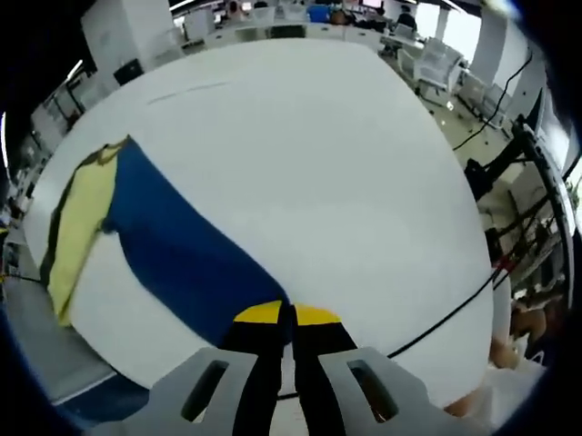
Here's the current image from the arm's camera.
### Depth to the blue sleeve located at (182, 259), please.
6.4 inches

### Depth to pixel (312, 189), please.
7.7 inches

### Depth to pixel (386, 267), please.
6.1 inches

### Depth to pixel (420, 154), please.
8.6 inches

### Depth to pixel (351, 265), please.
6.2 inches

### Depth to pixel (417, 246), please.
6.3 inches

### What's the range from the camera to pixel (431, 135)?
9.4 inches

